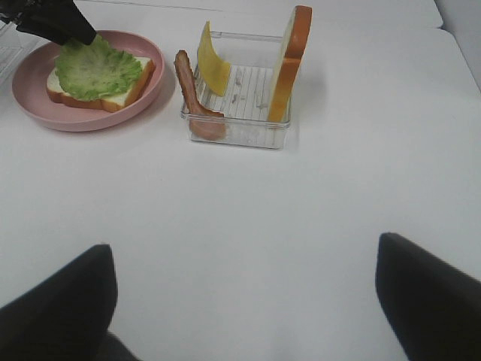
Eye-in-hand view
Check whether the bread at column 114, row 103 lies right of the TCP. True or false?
False.

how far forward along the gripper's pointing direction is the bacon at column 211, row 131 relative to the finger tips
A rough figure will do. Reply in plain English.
About 35 centimeters along the axis.

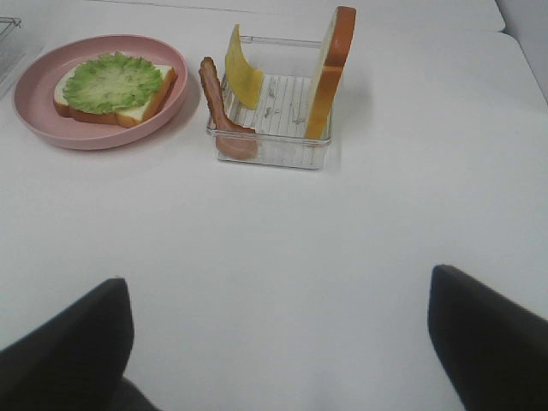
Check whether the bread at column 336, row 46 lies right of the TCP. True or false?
True.

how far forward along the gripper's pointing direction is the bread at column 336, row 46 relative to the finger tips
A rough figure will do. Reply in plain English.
About 33 centimeters along the axis.

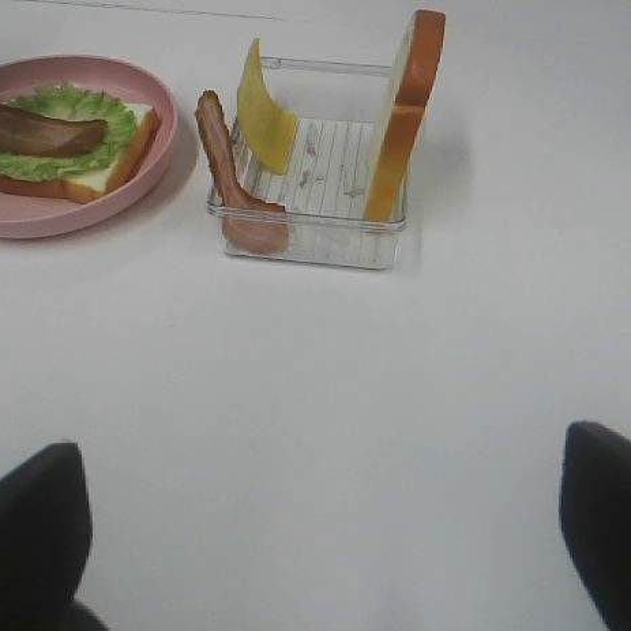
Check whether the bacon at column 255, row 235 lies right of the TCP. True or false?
False.

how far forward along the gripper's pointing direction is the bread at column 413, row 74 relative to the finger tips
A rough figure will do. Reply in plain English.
About 33 centimeters along the axis.

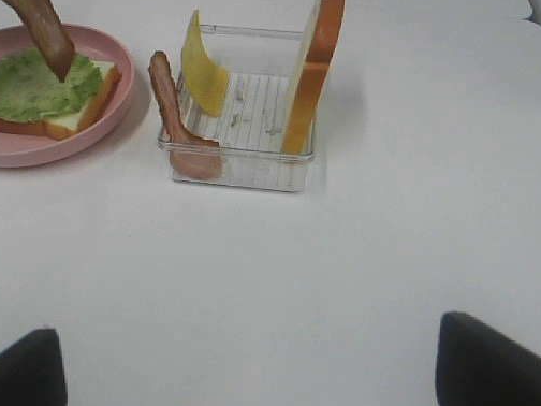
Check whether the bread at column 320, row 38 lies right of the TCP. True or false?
True.

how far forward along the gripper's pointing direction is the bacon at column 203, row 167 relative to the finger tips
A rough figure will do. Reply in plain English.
About 35 centimeters along the axis.

